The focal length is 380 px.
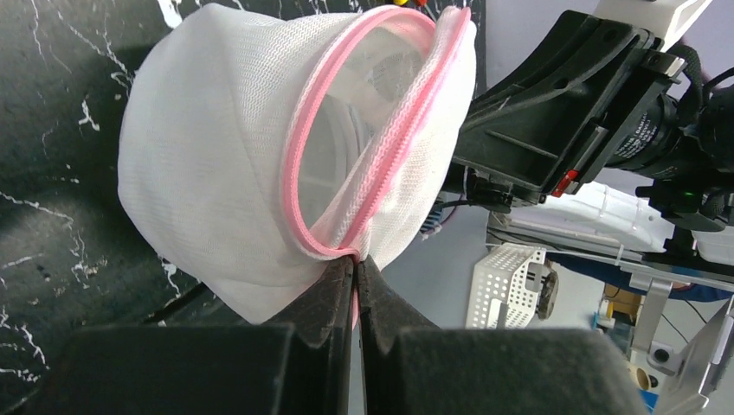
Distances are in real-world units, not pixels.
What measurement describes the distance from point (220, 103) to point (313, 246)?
67 millimetres

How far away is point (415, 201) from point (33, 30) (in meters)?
0.204

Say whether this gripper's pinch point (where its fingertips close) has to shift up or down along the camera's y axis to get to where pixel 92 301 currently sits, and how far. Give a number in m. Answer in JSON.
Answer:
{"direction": "down", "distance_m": 0.037}

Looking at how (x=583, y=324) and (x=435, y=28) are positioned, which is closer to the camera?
(x=435, y=28)

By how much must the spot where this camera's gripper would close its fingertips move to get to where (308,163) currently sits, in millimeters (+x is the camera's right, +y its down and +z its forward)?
(-19, -37, 2)

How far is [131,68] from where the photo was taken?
0.712 feet

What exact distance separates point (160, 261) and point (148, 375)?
252 millimetres

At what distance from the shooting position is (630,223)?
0.465 metres

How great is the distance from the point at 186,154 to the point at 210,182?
1.9cm

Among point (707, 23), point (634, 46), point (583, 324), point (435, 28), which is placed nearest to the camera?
point (435, 28)

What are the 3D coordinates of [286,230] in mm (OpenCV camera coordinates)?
(-25, 6, 127)

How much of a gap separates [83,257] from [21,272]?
0.091 ft

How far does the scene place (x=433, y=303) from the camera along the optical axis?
0.649 metres

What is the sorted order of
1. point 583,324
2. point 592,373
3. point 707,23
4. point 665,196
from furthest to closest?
point 583,324
point 707,23
point 665,196
point 592,373

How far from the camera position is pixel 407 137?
0.395 feet

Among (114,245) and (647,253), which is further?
(647,253)

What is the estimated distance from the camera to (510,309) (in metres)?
0.753

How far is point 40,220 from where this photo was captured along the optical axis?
0.196m

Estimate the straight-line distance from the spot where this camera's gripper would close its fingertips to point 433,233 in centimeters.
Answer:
45.4

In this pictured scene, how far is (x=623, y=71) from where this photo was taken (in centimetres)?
20.2

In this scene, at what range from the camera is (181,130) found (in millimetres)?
153

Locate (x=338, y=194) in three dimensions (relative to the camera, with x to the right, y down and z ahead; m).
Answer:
(-0.007, -0.005, 0.124)

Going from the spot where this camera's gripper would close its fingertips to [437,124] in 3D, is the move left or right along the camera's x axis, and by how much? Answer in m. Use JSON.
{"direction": "right", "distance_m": 0.029}

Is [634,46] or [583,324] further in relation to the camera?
[583,324]

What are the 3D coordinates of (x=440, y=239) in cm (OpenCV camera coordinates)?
(13.2, 4.6, 61.8)

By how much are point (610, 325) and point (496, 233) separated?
9.402 ft

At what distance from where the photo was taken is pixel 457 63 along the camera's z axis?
0.128 meters
